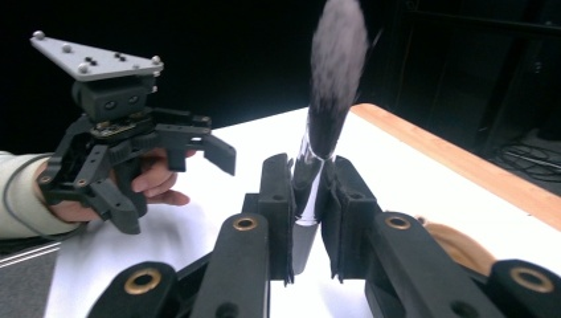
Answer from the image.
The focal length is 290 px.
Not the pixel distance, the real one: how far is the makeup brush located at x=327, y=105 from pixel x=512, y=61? 152.4 cm.
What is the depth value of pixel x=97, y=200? 18.8 cm.
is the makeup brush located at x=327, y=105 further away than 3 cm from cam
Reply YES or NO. YES.
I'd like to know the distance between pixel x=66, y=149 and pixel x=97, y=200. 6.3 cm.
